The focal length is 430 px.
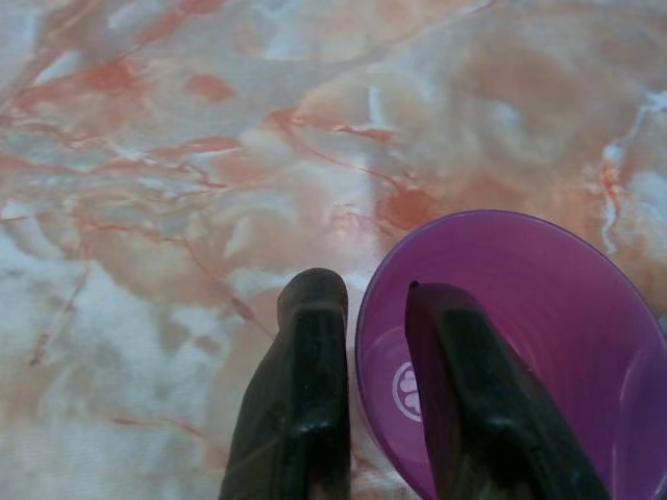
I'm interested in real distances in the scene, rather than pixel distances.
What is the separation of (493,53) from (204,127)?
177 millimetres

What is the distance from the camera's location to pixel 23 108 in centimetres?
21.9

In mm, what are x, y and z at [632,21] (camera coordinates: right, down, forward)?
(195, -151, 277)

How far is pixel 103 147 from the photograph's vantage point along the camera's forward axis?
0.694ft

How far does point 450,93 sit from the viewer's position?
9.43 inches

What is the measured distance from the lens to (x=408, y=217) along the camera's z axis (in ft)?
0.672

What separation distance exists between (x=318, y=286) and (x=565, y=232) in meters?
0.074

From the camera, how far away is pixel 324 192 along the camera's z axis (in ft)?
0.680

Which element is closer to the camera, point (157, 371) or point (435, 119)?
point (157, 371)

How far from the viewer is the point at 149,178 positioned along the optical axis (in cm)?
20.5

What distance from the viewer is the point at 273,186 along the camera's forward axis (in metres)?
0.207

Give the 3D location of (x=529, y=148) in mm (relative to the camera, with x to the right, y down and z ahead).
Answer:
(104, -54, 226)

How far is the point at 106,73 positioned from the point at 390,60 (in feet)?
0.525

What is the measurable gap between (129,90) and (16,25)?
0.281ft

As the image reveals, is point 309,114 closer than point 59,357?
No

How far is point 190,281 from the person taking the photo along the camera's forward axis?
184 millimetres

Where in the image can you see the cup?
(533,313)
